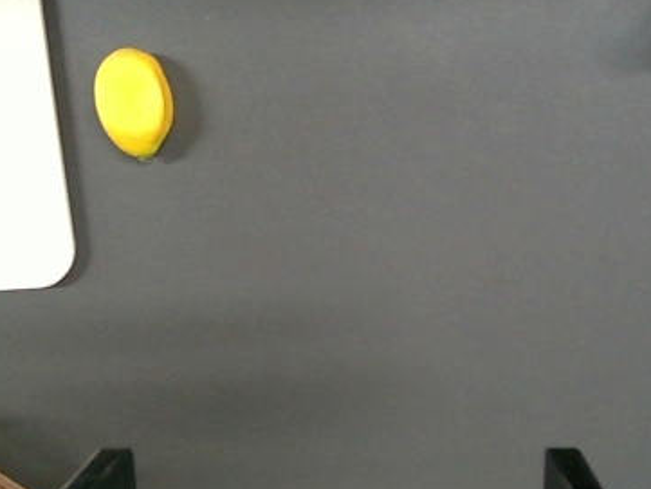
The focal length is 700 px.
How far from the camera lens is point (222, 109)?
0.580m

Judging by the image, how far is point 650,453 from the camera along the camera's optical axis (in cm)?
60.8

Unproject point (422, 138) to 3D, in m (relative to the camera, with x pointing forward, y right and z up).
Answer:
(0.571, 0.081, 0.088)

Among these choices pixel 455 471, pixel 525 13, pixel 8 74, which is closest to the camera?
pixel 525 13

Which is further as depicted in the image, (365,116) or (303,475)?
(303,475)

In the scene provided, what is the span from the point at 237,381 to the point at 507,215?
0.908 feet

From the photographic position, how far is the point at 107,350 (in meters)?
0.629

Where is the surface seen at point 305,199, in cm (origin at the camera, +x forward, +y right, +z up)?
(58.9, -1.6, 3.8)

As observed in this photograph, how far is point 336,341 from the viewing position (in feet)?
2.003

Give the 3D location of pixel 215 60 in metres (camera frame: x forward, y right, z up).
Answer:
(0.573, -0.089, 0.151)

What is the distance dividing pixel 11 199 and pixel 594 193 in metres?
0.492

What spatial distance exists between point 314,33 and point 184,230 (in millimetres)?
198

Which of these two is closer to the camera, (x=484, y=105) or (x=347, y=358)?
(x=484, y=105)

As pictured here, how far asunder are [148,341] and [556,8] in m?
0.446

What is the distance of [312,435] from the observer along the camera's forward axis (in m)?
0.629

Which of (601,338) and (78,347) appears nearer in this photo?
(601,338)

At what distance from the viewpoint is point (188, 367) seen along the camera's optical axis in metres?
0.626

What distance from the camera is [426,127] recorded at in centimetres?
56.9

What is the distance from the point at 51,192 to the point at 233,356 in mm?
208

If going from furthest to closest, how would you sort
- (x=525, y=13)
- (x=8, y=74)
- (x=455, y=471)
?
(x=455, y=471), (x=8, y=74), (x=525, y=13)

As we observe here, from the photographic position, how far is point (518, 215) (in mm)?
577

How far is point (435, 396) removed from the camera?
0.613 m
